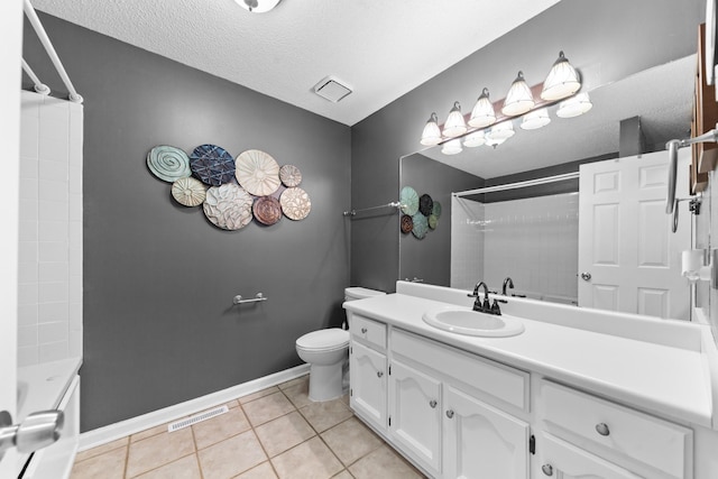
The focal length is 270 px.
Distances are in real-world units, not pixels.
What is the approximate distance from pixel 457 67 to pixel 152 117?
202 cm

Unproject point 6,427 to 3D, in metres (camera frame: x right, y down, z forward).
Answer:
(-0.45, 0.24, 0.34)

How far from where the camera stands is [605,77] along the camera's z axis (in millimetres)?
1229

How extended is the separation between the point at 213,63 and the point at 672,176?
7.77 feet

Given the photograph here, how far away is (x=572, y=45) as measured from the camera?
1.31 metres

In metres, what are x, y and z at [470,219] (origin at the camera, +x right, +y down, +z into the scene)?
(0.72, -0.13, 1.72)

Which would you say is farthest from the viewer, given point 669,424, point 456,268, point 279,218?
point 279,218

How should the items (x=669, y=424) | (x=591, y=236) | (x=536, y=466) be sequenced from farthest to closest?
(x=591, y=236) > (x=536, y=466) > (x=669, y=424)

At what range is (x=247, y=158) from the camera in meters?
2.06

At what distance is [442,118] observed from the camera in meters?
1.89

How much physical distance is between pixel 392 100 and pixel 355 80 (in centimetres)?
40

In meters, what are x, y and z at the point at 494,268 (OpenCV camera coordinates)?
(0.80, 0.17, 1.59)

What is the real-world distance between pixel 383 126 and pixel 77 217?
2159 millimetres

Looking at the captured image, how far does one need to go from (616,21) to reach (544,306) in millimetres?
1328

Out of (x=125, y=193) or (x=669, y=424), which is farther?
(x=125, y=193)

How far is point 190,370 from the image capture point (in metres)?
1.85

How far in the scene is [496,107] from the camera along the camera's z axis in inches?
62.9

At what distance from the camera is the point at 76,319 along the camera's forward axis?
58.3 inches

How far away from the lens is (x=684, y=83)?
1039 millimetres

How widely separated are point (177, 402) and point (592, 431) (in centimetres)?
222

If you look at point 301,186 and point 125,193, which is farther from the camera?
point 301,186

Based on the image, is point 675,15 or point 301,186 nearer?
point 675,15

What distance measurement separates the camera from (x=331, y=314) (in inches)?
100
